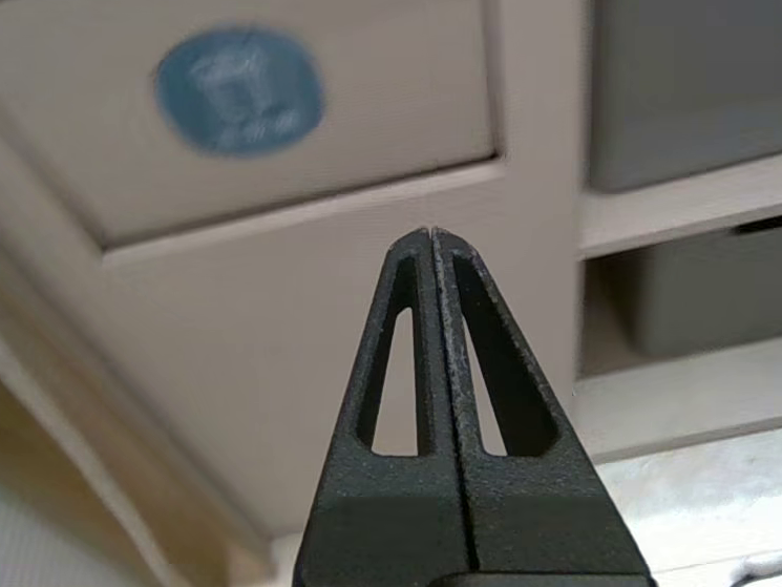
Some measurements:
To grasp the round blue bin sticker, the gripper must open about 9.6cm.
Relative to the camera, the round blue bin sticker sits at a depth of 39.8cm.
